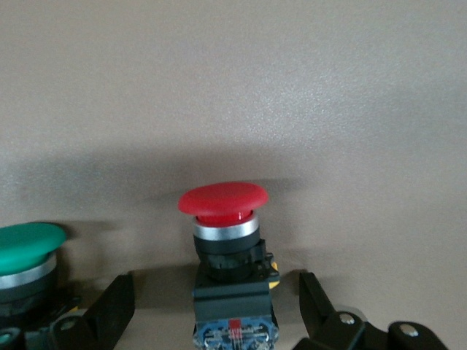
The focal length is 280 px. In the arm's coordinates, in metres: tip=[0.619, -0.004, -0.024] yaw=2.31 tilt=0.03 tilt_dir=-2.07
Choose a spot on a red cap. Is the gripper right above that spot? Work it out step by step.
Red cap: pixel (222, 204)
Spot straight below the gripper: (216, 278)
Gap right in the image ≈ 0.006 m
Gap up in the image ≈ 0.051 m
Image right, in the arm's axes = (cos(yaw), sin(yaw)) = (cos(2.31), sin(2.31)) = (-0.674, 0.739)
Image up, in the arm's axes = (-sin(yaw), cos(yaw)) = (-0.739, -0.674)
Move = gap right * image right + gap up * image up = 0.006 * (-0.674, 0.739) + 0.051 * (-0.739, -0.674) = (-0.042, -0.030) m
Goal = tip + move = (0.619, -0.004) + (-0.042, -0.030) = (0.577, -0.034) m
Length of the move = sqrt((-0.042)^2 + (-0.030)^2) = 0.052 m
Lined up (within 0.02 m)? 0.052 >= 0.02, so no
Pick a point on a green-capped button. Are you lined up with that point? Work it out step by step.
Green-capped button: pixel (26, 243)
Spot straight below the gripper: (216, 278)
Gap right in the image ≈ -0.079 m
Gap up in the image ≈ 0.035 m
Image right, in the arm's axes = (cos(yaw), sin(yaw)) = (cos(2.31), sin(2.31)) = (-0.674, 0.739)
Image up, in the arm's axes = (-sin(yaw), cos(yaw)) = (-0.739, -0.674)
Move = gap right * image right + gap up * image up = -0.079 * (-0.674, 0.739) + 0.035 * (-0.739, -0.674) = (0.027, -0.082) m
Goal = tip + move = (0.619, -0.004) + (0.027, -0.082) = (0.646, -0.086) m
Length of the move = sqrt(0.027^2 + (-0.082)^2) = 0.086 m
Lined up (within 0.02 m)? 0.086 >= 0.02, so no
